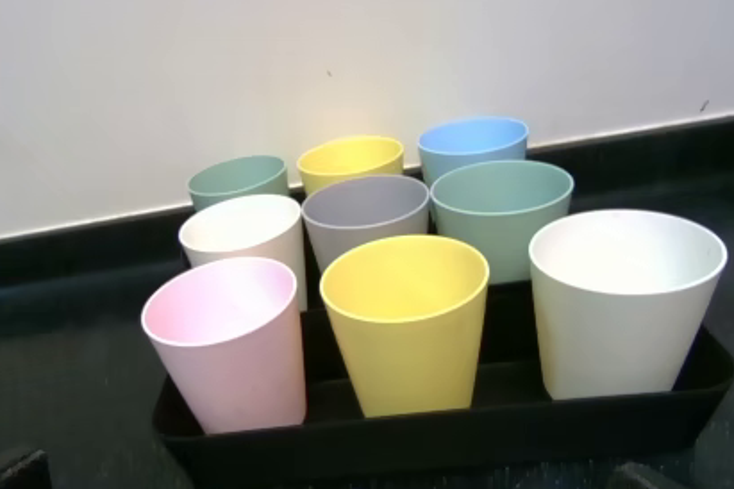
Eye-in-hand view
- To keep a tool well away from the pink cup at pixel column 220, row 314, on which side of the white cup at pixel column 627, row 265 should it wait, right or left in the image?
- right
- Seen from the camera, does reaching the pink cup at pixel column 220, row 314 from its right put the hand between the yellow cup at pixel column 406, row 282 and the pink cup at pixel column 220, row 314?
- yes
- Is the tray at pixel column 517, row 427 farther from the left or right edge of the photo?
- left
